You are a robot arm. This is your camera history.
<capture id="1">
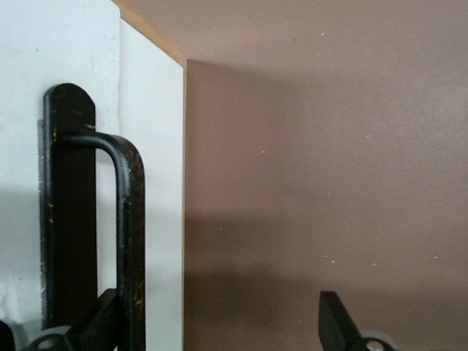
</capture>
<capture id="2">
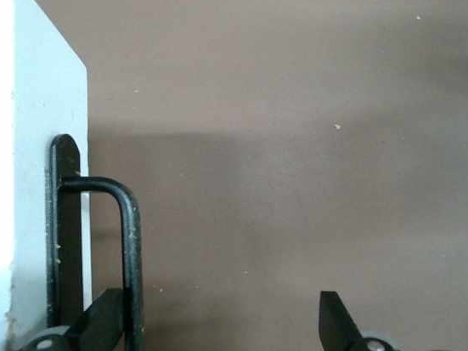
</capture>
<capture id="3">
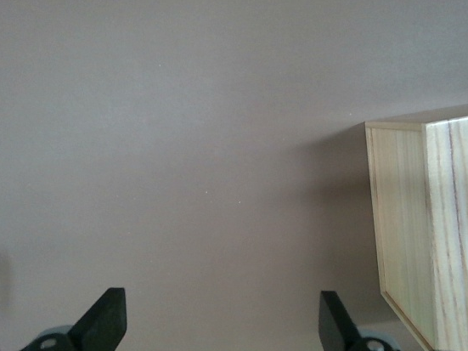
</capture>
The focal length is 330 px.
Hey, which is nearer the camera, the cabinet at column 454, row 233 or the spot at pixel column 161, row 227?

The cabinet at column 454, row 233

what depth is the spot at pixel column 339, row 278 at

About 64.5 centimetres

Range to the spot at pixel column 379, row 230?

About 61.0 centimetres

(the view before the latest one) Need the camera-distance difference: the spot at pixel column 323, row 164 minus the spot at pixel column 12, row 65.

About 18.6 centimetres

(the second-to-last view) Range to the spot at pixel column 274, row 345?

About 29.2 centimetres

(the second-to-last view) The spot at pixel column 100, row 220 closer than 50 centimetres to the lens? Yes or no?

Yes

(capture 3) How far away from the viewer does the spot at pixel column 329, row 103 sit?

About 59.2 centimetres

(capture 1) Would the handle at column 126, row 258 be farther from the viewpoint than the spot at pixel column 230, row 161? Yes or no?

No

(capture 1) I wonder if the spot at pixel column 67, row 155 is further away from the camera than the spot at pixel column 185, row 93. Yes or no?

No

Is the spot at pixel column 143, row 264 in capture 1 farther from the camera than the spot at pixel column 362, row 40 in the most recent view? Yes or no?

No

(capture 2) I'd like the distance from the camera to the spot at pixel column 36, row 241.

About 13.5 centimetres

